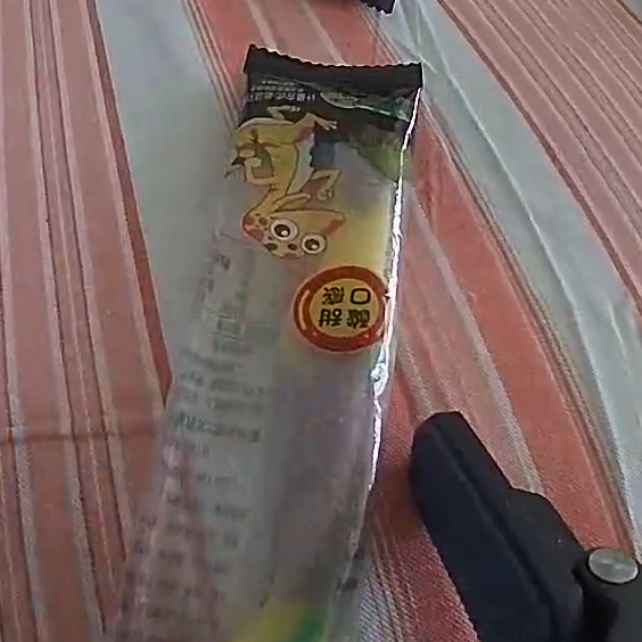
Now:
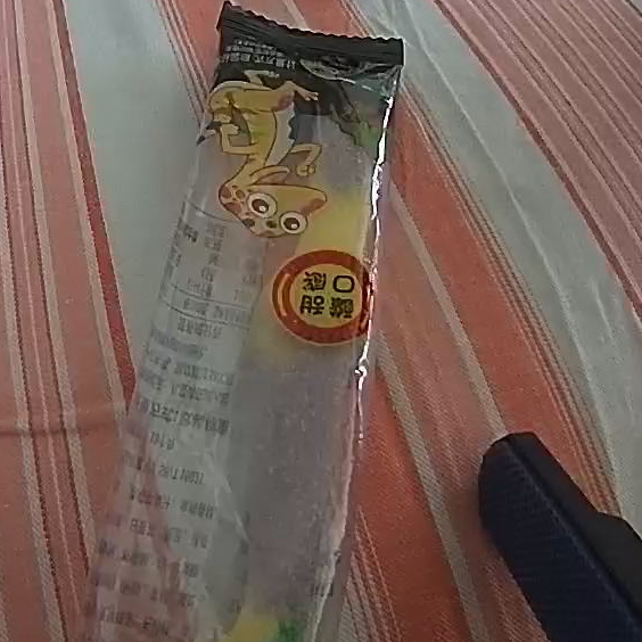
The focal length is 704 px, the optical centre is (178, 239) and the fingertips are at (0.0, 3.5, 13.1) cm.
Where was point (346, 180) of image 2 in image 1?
[364, 201]
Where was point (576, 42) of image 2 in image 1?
[594, 69]
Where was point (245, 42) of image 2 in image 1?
[268, 81]
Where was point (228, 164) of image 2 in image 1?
[252, 194]
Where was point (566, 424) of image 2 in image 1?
[578, 431]
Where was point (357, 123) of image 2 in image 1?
[375, 148]
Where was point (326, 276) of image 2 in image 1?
[343, 290]
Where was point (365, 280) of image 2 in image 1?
[382, 292]
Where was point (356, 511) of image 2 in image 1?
[379, 511]
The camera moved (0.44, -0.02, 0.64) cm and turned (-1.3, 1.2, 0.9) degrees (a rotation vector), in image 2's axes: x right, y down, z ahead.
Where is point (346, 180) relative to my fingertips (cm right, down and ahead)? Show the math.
In image 1: (364, 201)
Lens distortion: too large to triangulate
Depth by eye ~ 12.8 cm
Right of the camera = (x - centre x) * depth / focal length = (346 - 178) * 12.8 / 704 = 3.1 cm
Down from the camera = (y - centre y) * depth / focal length = (180 - 239) * 12.8 / 704 = -1.1 cm
From the fingertips = (right, down, depth) - fingertips = (3.1, -1.1, 12.8) - (0.0, 3.5, 13.1) = (3.1, -4.6, -0.3) cm
Between the fingers? no
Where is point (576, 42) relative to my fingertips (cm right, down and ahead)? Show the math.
In image 1: (594, 69)
Lens distortion: too large to triangulate
Depth by eye ~ 18.3 cm
Right of the camera ~ 12.1 cm
Down from the camera ~ -6.0 cm
From the fingertips = (right, down, depth) - fingertips = (12.1, -6.0, 18.3) - (0.0, 3.5, 13.1) = (12.1, -9.5, 5.2) cm
Between the fingers? no
